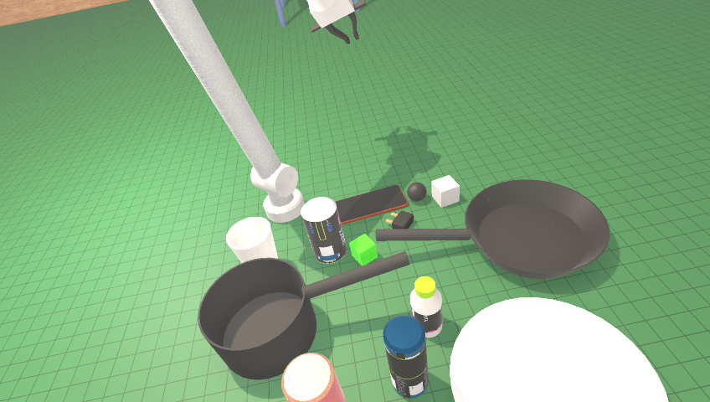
1. What's the distance from my viewpoint to the pot at pixel x=267, y=309? (in meters)
0.717 m.
2. Looking at this photo, what's the depth of the plug at pixel x=401, y=220? (in meters)
0.809 m.
3. Give me the depth of the can at pixel x=407, y=355. (in meters)
0.486 m.
4. Which one is farther, camera-wise: the cube at pixel x=445, y=191 or the spot at pixel x=64, y=80?
The spot at pixel x=64, y=80.
5. Okay, how far behind the spot at pixel x=223, y=97 does the spot at pixel x=141, y=29 sit? (in meters)
1.715 m.
6. In this image, which is closer: the spot at pixel x=589, y=287 or the spot at pixel x=495, y=389?
The spot at pixel x=495, y=389.
